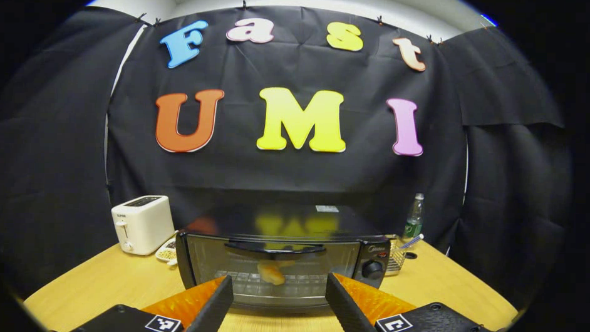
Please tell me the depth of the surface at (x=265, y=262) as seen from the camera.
Roughly 23.3cm from the viewpoint.
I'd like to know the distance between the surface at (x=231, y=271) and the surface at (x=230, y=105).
~62.9cm
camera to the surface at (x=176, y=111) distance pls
65.2cm or so.
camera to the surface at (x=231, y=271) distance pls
About 23.0cm.
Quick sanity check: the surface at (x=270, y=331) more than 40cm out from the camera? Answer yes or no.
No.
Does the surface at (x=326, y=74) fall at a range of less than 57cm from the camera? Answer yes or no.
No.
